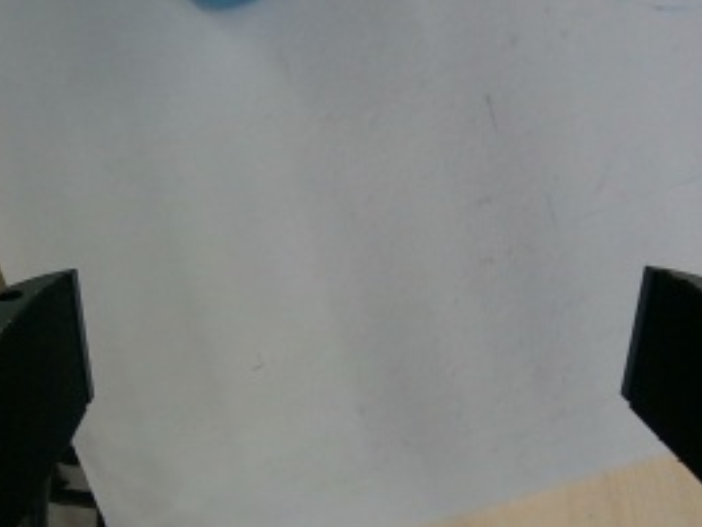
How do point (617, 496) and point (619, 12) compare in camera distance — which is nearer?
point (619, 12)

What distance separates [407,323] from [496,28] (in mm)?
138

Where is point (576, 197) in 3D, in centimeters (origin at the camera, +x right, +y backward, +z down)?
(10.1, -27.5, -3.0)

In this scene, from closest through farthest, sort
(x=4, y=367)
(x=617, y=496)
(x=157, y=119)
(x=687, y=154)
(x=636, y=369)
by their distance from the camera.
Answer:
1. (x=4, y=367)
2. (x=636, y=369)
3. (x=157, y=119)
4. (x=687, y=154)
5. (x=617, y=496)

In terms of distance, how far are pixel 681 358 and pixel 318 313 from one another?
0.631 feet

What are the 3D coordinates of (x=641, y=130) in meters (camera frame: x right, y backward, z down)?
(0.128, -0.273, -0.060)

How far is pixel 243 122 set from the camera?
25.9 centimetres

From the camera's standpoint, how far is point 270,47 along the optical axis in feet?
0.836

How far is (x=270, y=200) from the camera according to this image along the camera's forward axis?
0.264 metres

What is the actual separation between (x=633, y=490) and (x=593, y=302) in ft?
0.358

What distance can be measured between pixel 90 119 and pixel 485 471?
0.249 meters

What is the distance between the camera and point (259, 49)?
0.836 feet

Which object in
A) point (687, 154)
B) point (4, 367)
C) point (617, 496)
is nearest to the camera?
point (4, 367)

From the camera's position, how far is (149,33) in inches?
9.84

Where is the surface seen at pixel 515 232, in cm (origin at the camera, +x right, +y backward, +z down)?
(7.4, -27.5, -1.4)

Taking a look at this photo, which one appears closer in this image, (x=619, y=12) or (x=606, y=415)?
(x=619, y=12)

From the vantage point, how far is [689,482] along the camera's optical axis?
0.316 m

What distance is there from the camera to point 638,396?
4.04 inches

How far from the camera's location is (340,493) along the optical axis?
0.942ft

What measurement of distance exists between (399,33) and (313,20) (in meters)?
0.038

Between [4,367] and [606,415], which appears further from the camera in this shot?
[606,415]

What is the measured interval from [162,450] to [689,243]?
0.265 m

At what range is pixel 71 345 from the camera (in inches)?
3.53
